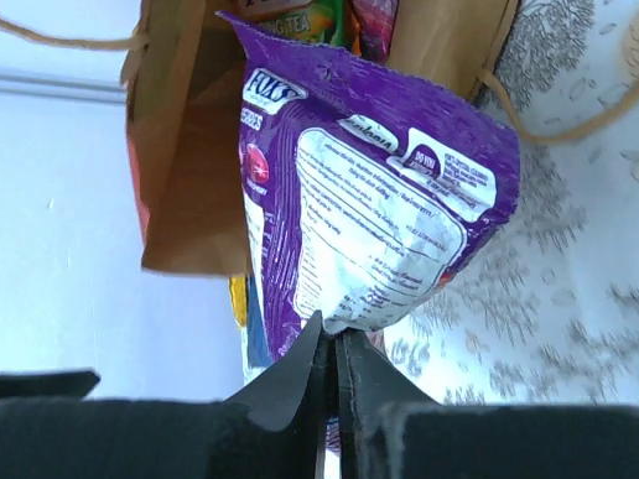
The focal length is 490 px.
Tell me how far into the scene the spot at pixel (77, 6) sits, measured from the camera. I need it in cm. It's about 64.7 cm away.
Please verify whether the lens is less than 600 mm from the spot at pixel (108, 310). No
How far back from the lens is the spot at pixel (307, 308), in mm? It's roughly 137 mm from the lens.
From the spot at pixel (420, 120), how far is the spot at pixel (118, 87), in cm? I'd say 82.6 cm.
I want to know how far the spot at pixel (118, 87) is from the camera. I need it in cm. I'd estimate 82.6 cm.
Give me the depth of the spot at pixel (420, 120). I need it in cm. It's 11.6 cm away.
